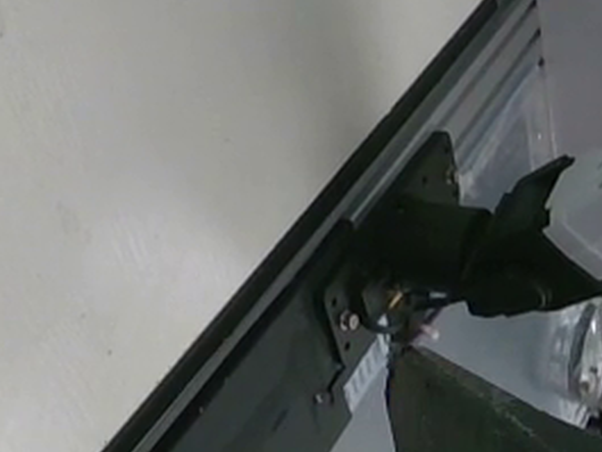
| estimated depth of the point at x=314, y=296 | 583 mm |
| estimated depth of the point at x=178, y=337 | 477 mm |
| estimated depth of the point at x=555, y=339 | 1003 mm |
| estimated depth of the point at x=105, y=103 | 410 mm |
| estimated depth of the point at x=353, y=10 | 586 mm |
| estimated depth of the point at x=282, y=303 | 556 mm |
